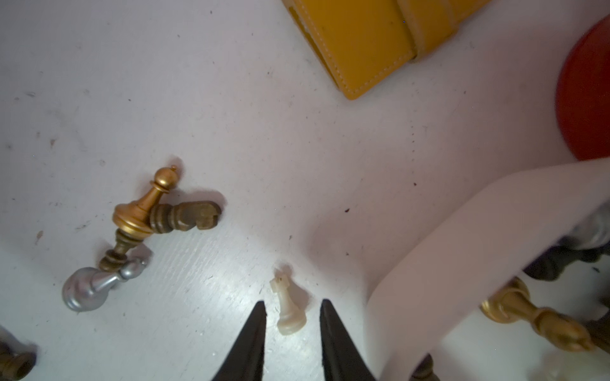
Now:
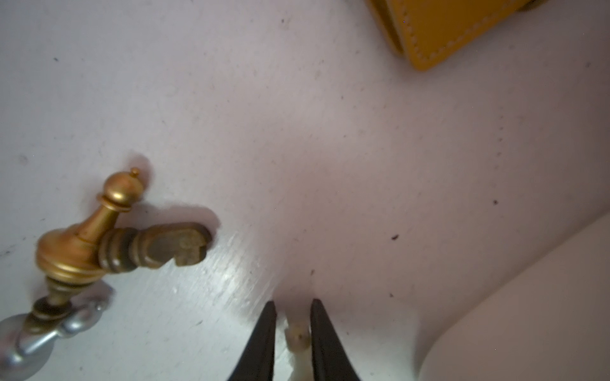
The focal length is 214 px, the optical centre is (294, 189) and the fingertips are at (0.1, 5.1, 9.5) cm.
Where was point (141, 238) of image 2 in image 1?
[176, 208]
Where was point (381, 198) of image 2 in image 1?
[335, 183]
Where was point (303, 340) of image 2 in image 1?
[283, 281]
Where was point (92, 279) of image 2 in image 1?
[145, 235]
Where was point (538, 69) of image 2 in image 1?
[432, 96]
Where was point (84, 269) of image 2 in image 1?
[142, 226]
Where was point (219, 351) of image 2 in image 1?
[223, 300]
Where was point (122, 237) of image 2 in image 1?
[164, 207]
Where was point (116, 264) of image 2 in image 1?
[160, 226]
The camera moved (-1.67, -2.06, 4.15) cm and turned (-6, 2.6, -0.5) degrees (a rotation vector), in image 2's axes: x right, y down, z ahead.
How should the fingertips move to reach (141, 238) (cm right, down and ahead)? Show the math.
Match in image 1: (176, 208)
Lens distortion: small
With the camera's turn undone = (176, 208) rotated by (6, -2.6, 0.5) degrees = (163, 185)
Parallax in y = 185 - 238 = -53 px
Pixels from centre = 185 - 189 = -4 px
Depth = (focal length × move down - pixels from centre × move ahead) / parallax = (214 × (-2.06) - (-4) × 4.15) / (-53) = (-440.84 - (-16.6)) / (-53) = -424.24 / (-53) = 8.0 cm
Right of the camera = (x - centre x) × depth / focal length = (141 - 294) × 8.0 / 214 = -5.7 cm
Down from the camera = (y - centre y) × depth / focal length = (238 - 189) × 8.0 / 214 = 1.8 cm
Offset = (right, down, depth) - fingertips = (-5.7, 1.8, 8.0) - (0.1, 5.1, 9.5) = (-5.8, -3.3, -1.5) cm
Is that point where the fingertips would close? no
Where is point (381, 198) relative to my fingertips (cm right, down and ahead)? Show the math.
Match in image 1: (335, 183)
Lens distortion: small
With the camera's turn undone = (335, 183) rotated by (6, -2.6, 0.5) degrees = (325, 161)
Parallax in x = 325 - 381 = -56 px
Pixels from centre = 325 - 294 = 31 px
Depth = (focal length × move right - pixels from centre × move ahead) / parallax = (214 × (-1.67) - 31 × 4.15) / (-56) = (-357.38 - 128.65) / (-56) = -486.03 / (-56) = 8.7 cm
Right of the camera = (x - centre x) × depth / focal length = (381 - 294) × 8.7 / 214 = 3.5 cm
Down from the camera = (y - centre y) × depth / focal length = (198 - 189) × 8.7 / 214 = 0.4 cm
Offset = (right, down, depth) - fingertips = (3.5, 0.4, 8.7) - (0.1, 5.1, 9.5) = (3.4, -4.7, -0.8) cm
Is that point where the fingertips would close? no
